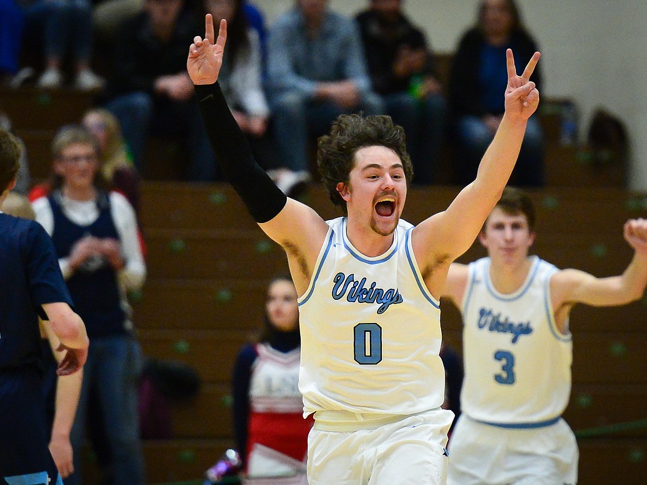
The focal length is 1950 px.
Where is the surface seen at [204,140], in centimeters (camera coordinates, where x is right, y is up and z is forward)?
(-98, 84, 1607)

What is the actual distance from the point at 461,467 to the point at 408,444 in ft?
9.05

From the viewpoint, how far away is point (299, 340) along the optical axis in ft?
36.5

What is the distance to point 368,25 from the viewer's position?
1739 cm

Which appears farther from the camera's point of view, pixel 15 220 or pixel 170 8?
pixel 170 8

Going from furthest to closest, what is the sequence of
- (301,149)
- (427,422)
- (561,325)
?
(301,149), (561,325), (427,422)

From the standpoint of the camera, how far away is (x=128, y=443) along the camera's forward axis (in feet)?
36.6

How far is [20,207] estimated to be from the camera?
8250 millimetres

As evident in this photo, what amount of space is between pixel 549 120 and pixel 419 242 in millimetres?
12952

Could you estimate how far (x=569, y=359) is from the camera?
9.47 metres

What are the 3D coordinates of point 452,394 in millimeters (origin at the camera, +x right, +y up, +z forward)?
(754, -895, 11435)

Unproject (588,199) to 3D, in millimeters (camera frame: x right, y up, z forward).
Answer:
(2326, 380, 17094)

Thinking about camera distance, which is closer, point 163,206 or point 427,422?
point 427,422

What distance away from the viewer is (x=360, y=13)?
17.7 m

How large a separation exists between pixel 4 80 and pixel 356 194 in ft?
36.2

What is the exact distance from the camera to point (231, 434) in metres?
13.9

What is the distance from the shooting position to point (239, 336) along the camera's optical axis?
14332 millimetres

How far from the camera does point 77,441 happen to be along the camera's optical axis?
34.8 ft

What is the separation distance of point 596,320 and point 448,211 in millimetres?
8796

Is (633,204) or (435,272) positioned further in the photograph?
(633,204)

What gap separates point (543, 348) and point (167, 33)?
7.57m

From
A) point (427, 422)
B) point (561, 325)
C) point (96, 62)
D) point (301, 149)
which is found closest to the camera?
point (427, 422)

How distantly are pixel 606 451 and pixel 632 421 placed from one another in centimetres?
48
